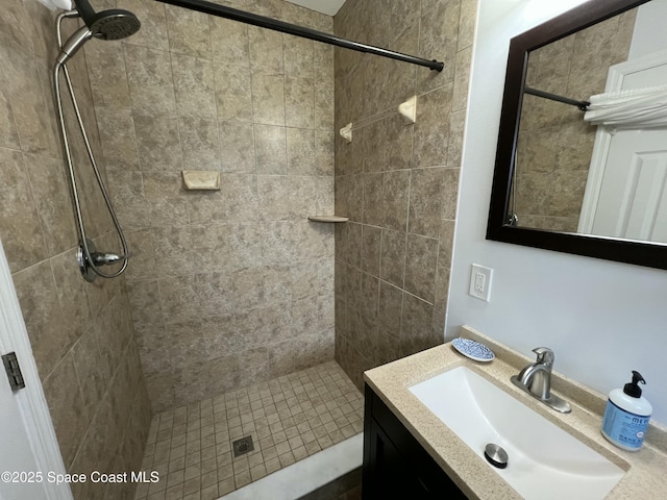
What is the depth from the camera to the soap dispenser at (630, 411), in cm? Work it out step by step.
Edge pixels: (639, 372), (618, 447)
True size parallel to the image plane ~ 18.0 cm
Size in the image = sqrt((639 - 618)**2 + (447 - 372)**2) = 78 px
Focal length ~ 250 px
Distance = focal length * true size / size in the image = 250 * 18.0 / 78 = 57.7 cm
